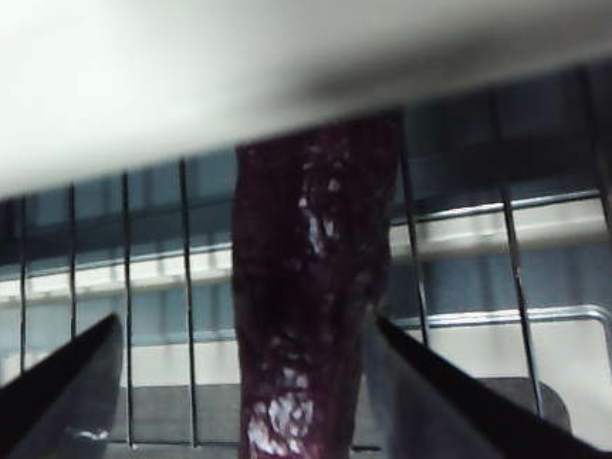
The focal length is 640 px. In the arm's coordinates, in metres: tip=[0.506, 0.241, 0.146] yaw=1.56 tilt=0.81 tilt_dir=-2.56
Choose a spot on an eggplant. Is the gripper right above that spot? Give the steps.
Eggplant: at (307, 296)
Spot straight below the gripper: (263, 332)
Offset right in the picture ≈ 0.011 m
Offset up in the picture ≈ 0.008 m
Picture right, in the arm's axes = (cos(yaw), sin(yaw)) = (cos(1.56), sin(1.56)) = (0.011, 1.000)
Picture up, in the arm's axes = (-sin(yaw), cos(yaw)) = (-1.000, 0.011)
Move = offset right * picture right + offset up * picture up = 0.011 * (0.011, 1.000) + 0.008 * (-1.000, 0.011) = (-0.008, 0.011) m
Goal = tip + move = (0.506, 0.241) + (-0.008, 0.011) = (0.498, 0.252) m
Distance to move = sqrt((-0.008)^2 + 0.011^2) = 0.014 m
Lined up (within 0.02 m)? 0.014 < 0.02, so yes
